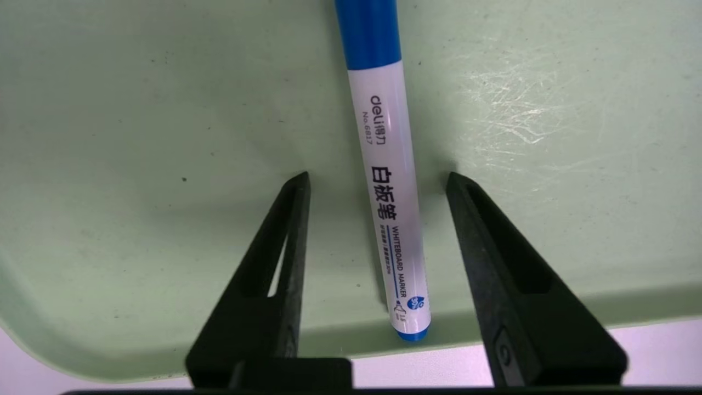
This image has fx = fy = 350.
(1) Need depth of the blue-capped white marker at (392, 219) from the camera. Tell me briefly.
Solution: 111mm.
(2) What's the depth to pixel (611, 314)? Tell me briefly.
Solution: Somewhere near 147mm.
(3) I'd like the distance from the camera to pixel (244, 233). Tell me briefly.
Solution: Approximately 130mm.
